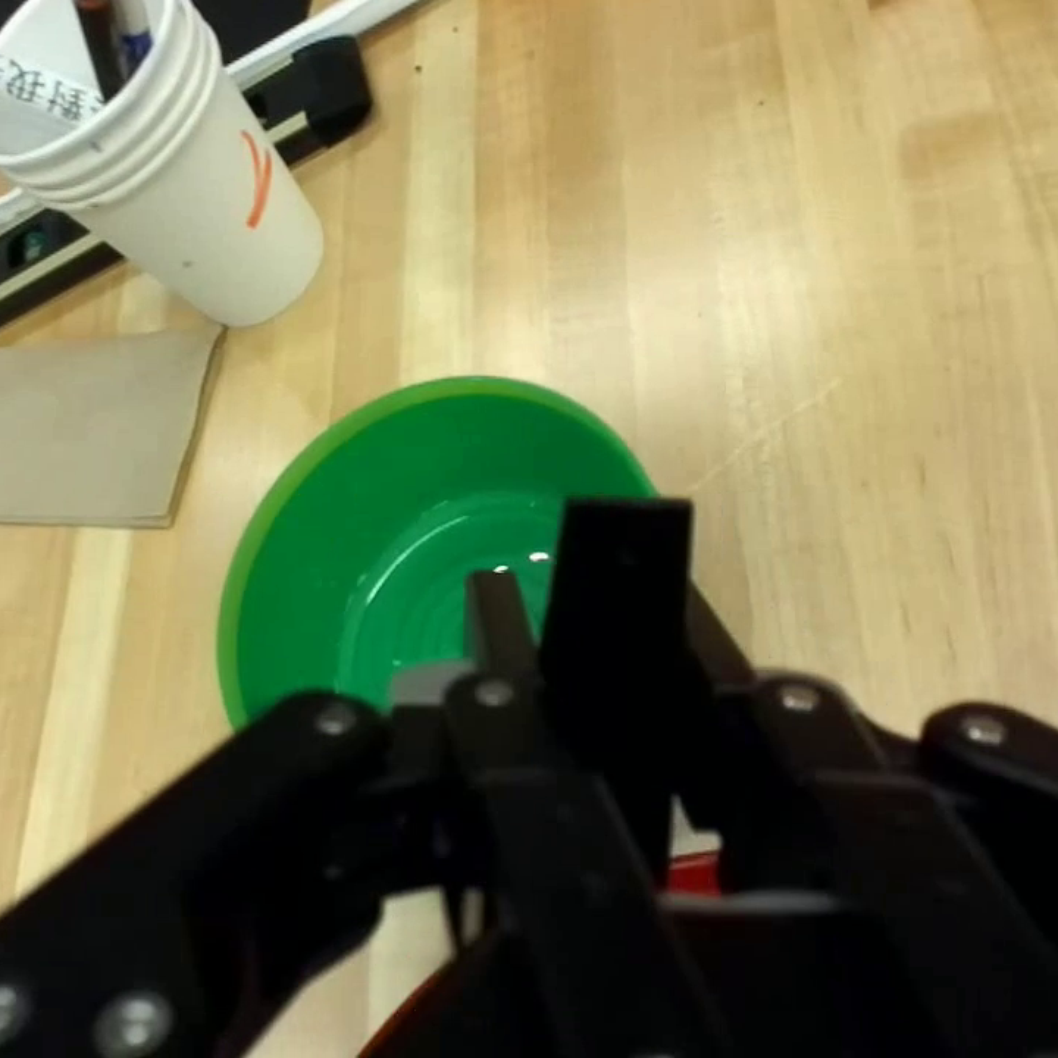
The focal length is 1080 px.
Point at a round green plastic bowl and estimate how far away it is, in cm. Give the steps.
Position in the image: (415, 501)
Edge pixels: (217, 633), (617, 437)
Span in the image = sqrt((617 - 217)**2 + (633 - 437)**2) = 445 px
True span ~ 11.9 cm
Depth = focal length * true span / span in the image = 1080 * 11.9 / 445 = 28.9 cm
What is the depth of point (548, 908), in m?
0.084
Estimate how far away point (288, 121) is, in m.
0.428
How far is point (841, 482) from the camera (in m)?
0.288
